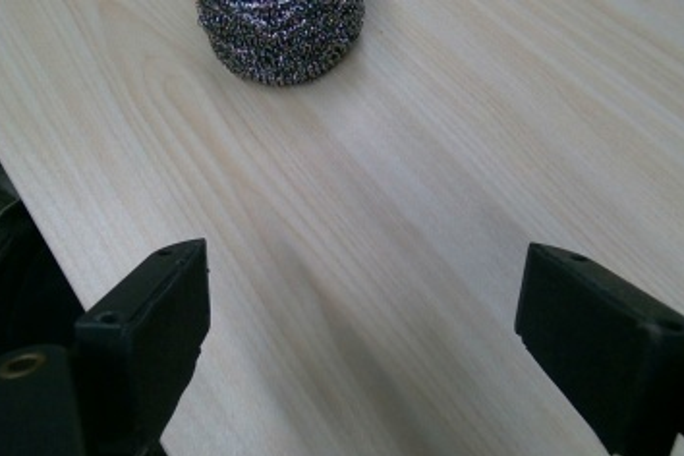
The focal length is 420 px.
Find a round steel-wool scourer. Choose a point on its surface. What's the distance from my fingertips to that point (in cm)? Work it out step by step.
Where the fingertips would meet: pixel (355, 256), depth ≈ 11.2 cm
Round steel-wool scourer: pixel (281, 41), depth ≈ 14.1 cm
Forward = object depth − fingertip depth = 14.1 − 11.2 = 2.9 cm
Right of the fingertips ≈ -2.3 cm
Down from the fingertips ≈ -7.0 cm
Distance = √(forward² + right² + down²) = √(2.9² + (-2.3)² + (-7.0)²) = 7.9 cm
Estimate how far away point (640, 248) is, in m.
0.139
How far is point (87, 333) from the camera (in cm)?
6.2
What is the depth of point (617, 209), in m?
0.143
